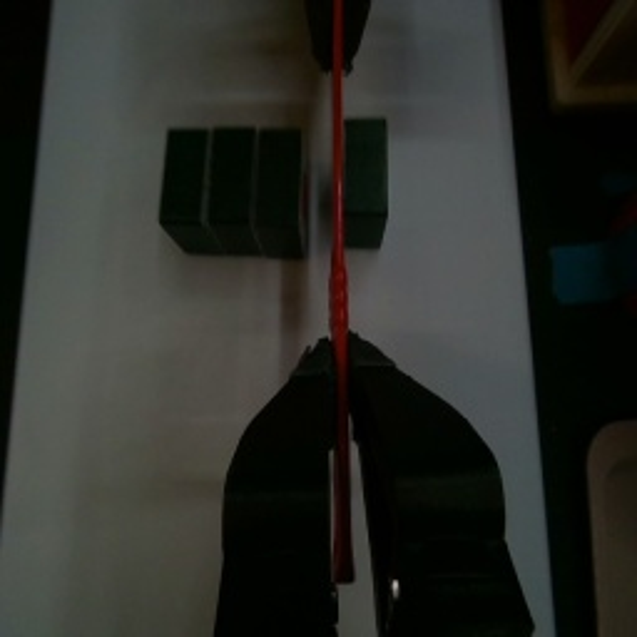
pixel (75,429) range from camera: 0.212 metres
estimated 3D distance, pixel (75,429) to pixel (235,424): 0.088 metres
camera-to-pixel (620,605) distance: 0.193 metres
